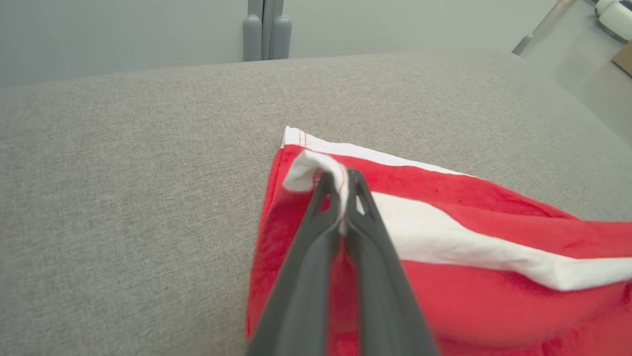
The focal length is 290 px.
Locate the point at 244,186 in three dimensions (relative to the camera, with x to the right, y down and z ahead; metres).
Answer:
(-0.052, 0.006, 0.212)

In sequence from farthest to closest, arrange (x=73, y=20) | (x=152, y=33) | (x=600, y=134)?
1. (x=152, y=33)
2. (x=73, y=20)
3. (x=600, y=134)

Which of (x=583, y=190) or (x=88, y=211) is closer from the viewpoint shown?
(x=88, y=211)

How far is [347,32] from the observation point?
69.9 centimetres

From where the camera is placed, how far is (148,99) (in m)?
0.247

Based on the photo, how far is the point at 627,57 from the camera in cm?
173.5

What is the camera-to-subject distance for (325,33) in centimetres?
68.0

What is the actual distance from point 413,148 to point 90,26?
0.578 metres

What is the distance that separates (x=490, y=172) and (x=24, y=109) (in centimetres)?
41.2

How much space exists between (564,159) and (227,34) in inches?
24.96

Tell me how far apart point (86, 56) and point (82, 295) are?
1.796ft

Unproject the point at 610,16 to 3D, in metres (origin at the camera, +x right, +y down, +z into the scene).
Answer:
(2.676, -1.463, 2.203)

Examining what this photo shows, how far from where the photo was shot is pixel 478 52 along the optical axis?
0.466m

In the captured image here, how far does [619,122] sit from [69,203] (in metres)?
2.205

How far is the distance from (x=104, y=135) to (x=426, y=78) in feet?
1.172

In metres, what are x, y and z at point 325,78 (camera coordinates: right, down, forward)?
(0.011, -0.115, 0.319)

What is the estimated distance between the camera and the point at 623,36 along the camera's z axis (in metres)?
2.109

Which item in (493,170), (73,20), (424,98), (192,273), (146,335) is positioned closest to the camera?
(146,335)

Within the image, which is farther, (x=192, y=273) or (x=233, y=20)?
(x=233, y=20)

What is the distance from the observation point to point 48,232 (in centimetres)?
17.0

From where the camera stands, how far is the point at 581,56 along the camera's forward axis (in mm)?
1856

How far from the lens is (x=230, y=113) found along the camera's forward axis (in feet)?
0.828
